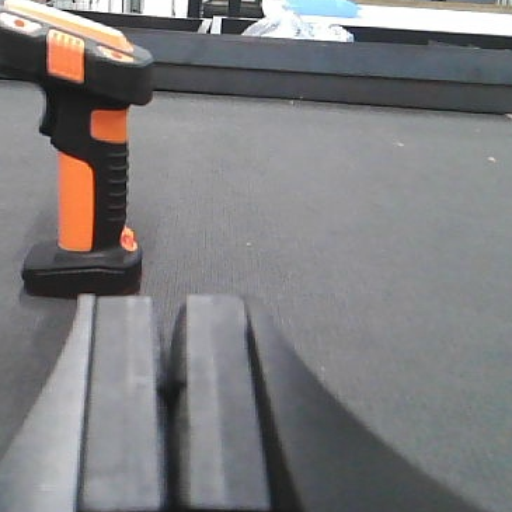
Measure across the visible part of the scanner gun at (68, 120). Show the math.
True size: about 17.6 cm
Edges: (68, 13), (68, 293)
Size in pixels = 293 - 13 = 280 px
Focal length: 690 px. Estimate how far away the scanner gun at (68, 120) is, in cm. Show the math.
Distance from the camera = focal length * true size / size in pixels = 690 * 17.6 / 280 = 43.4 cm
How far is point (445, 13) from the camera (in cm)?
240.6
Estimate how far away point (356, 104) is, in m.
0.953
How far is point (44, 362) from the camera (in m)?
0.384
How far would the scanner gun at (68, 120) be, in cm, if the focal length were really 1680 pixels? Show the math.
Distance from the camera = focal length * true size / size in pixels = 1680 * 17.6 / 280 = 105.6 cm
